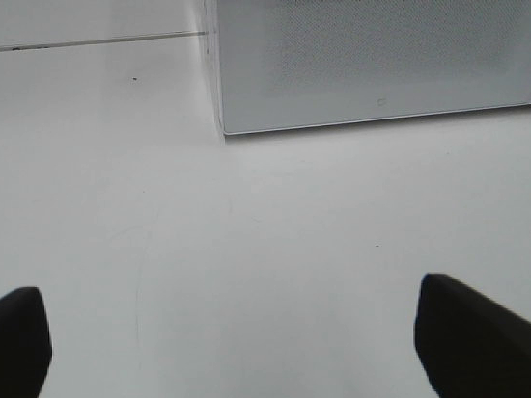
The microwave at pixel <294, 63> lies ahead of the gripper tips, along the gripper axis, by 38.1 cm.
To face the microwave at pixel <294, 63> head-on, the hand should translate 6.5 cm right and 4.2 cm up.
